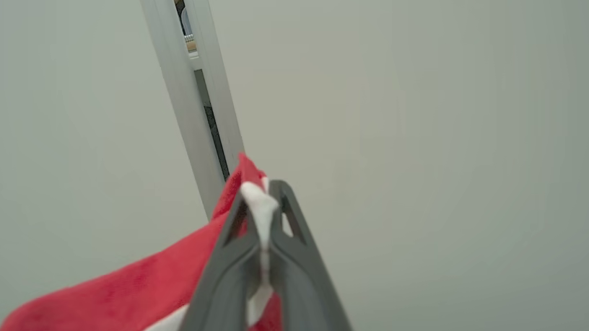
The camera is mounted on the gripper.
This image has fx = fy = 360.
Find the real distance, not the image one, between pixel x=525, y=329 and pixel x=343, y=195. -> 12.9 inches
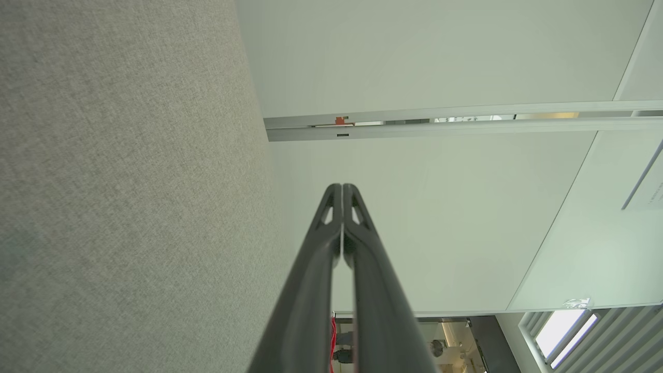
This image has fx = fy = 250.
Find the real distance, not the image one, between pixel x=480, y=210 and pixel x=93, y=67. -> 39.7 inches
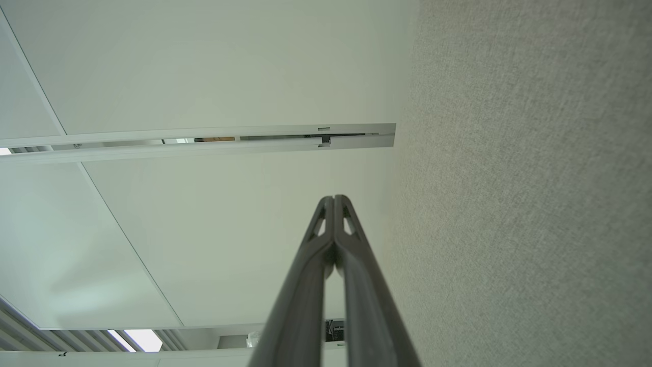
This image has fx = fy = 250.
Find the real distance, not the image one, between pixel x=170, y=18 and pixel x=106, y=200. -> 25.2 inches
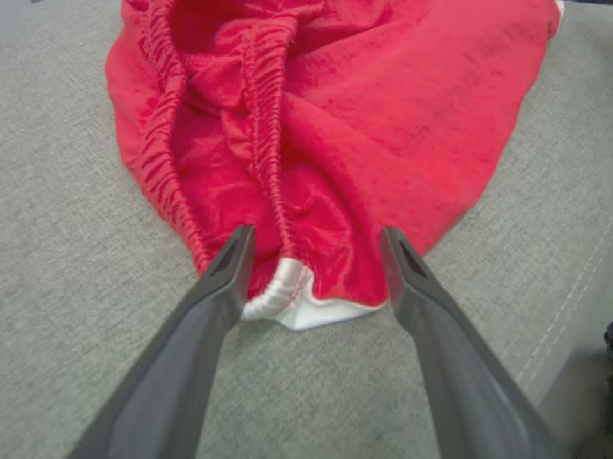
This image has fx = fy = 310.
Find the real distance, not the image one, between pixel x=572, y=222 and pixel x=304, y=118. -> 5.0 inches
